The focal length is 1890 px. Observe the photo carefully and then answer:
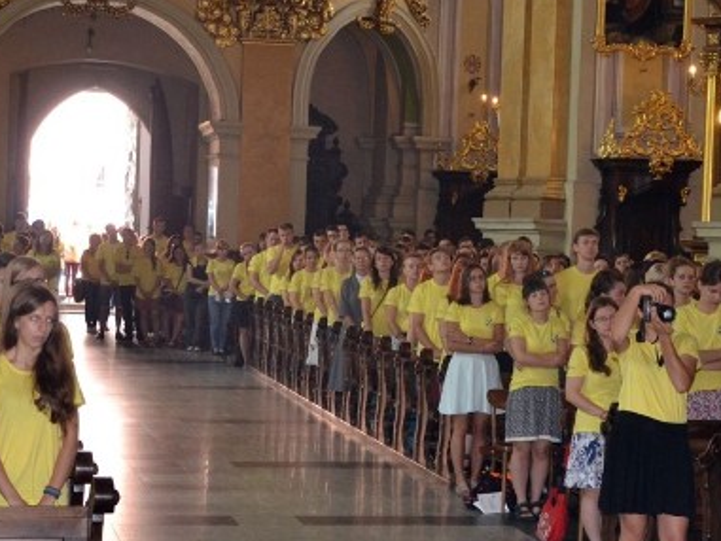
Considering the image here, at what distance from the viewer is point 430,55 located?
2982 centimetres

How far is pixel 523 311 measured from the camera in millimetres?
12099

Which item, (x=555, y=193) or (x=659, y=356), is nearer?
(x=659, y=356)

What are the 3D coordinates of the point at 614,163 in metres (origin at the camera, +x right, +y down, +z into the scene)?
(2.47, -1.04, 18.41)

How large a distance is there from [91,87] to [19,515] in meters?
26.1

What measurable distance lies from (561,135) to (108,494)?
12771 millimetres

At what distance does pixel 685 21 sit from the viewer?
60.2 feet

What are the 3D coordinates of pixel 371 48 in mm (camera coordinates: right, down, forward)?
(197, -3853, 32736)

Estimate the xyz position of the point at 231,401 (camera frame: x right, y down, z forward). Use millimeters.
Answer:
(-1326, 1355, 19470)

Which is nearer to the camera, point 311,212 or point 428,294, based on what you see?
point 428,294

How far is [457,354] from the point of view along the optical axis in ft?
43.5

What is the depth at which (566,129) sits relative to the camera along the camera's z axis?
63.5 feet

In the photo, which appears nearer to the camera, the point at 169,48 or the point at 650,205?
the point at 650,205

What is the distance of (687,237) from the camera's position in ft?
67.7

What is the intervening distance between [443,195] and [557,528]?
18652 mm

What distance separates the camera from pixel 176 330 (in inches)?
1052

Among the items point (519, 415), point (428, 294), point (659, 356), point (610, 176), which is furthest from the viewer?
point (610, 176)

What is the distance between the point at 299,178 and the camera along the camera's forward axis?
28929 millimetres

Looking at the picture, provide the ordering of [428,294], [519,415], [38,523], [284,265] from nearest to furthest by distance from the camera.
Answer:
[38,523]
[519,415]
[428,294]
[284,265]

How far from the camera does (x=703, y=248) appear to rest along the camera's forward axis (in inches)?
712

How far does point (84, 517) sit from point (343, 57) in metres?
26.3

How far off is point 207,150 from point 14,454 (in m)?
23.8

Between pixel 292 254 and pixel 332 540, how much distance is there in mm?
11537
